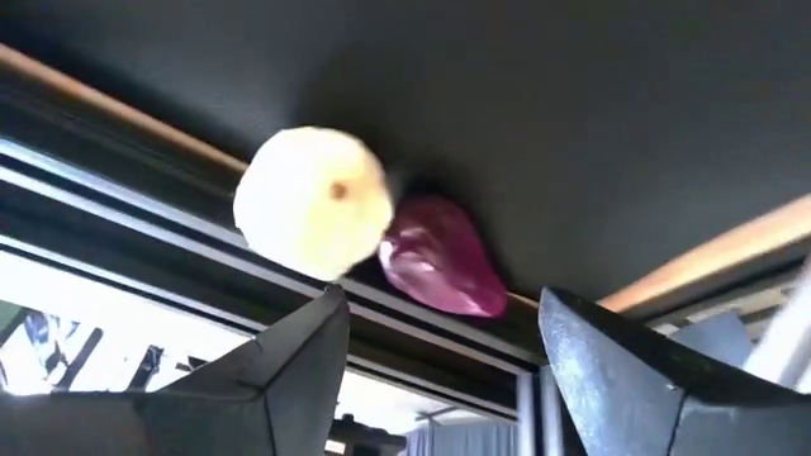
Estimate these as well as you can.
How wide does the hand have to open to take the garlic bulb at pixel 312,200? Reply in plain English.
Looks like 3.9 cm.
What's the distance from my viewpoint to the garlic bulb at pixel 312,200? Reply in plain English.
I'd say 10.3 cm.
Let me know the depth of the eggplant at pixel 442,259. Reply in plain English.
The eggplant at pixel 442,259 sits about 12.6 cm away.
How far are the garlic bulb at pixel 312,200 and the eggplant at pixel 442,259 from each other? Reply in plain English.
4.5 cm or so.
